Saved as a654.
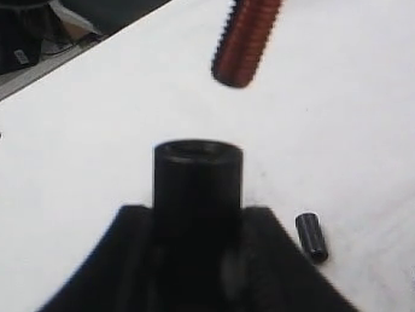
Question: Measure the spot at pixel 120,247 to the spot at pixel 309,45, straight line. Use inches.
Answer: 20.9

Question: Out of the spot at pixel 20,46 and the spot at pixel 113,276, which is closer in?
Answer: spot at pixel 113,276

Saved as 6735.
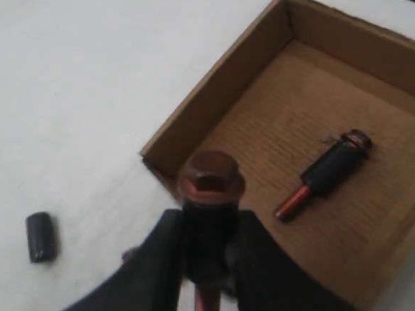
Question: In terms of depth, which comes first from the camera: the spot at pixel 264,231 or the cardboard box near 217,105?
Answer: spot at pixel 264,231

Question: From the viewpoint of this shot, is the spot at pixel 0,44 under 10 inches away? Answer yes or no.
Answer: No.

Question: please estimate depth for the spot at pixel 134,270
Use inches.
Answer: 3.2

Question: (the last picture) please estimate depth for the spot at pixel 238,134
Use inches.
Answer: 10.0

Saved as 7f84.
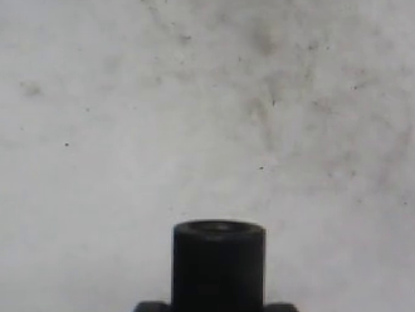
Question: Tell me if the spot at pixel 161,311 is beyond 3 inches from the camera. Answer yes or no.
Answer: Yes.

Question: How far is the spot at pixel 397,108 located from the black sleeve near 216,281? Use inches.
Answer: 11.5

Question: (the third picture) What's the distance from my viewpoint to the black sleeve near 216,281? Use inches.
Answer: 4.3

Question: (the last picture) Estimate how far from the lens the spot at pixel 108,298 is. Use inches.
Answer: 13.1

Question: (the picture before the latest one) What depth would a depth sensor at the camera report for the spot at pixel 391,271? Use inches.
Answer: 6.3

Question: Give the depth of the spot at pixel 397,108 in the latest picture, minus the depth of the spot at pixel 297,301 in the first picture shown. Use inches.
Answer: 11.3

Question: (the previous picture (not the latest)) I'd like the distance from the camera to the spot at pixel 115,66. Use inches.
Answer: 12.8

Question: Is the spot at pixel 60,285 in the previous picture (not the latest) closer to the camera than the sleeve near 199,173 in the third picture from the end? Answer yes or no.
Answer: No.

